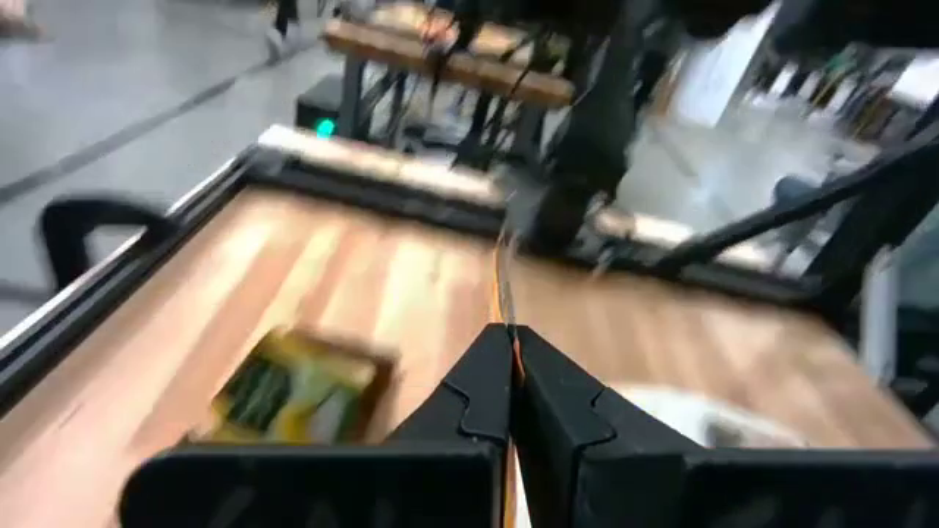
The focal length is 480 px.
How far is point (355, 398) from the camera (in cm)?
29.4
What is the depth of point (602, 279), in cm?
56.0
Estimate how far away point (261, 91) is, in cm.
330.9
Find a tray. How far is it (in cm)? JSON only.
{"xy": [301, 387], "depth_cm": 26.5}
